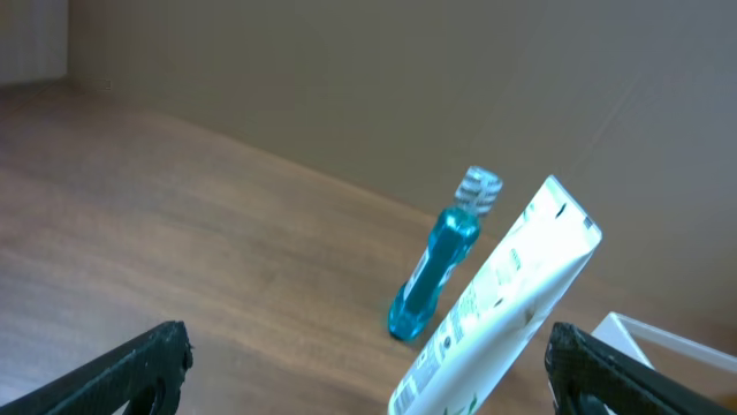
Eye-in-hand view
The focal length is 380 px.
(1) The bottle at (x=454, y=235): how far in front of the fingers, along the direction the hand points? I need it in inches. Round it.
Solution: For the fingertips to be even with the bottle at (x=454, y=235), the arm must advance 8 in.
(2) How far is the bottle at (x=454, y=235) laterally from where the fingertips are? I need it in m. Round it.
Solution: Measured left/right from the fingertips, the bottle at (x=454, y=235) sits 0.07 m right.
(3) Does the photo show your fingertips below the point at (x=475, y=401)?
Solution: No.
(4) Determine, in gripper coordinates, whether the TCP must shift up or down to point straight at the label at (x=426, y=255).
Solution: In the gripper's own frame, pointing straight at the label at (x=426, y=255) requires the gripper to move down.
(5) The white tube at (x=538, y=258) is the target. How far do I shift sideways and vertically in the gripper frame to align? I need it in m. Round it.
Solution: The alignment correction needed for the white tube at (x=538, y=258) in gripper coordinates is 0.08 m right and 0.03 m down.
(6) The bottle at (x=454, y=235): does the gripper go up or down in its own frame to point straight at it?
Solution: To aim directly at the bottle at (x=454, y=235), the end effector must shift, in its own frame, down.
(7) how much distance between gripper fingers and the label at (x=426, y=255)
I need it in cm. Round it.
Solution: The gap between the jaw tips and the label at (x=426, y=255) is about 24 cm.
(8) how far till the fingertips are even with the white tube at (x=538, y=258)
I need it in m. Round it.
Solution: The remaining forward travel before the fingers are even with the white tube at (x=538, y=258) is 0.08 m.
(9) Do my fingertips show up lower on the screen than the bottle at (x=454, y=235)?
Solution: Yes.
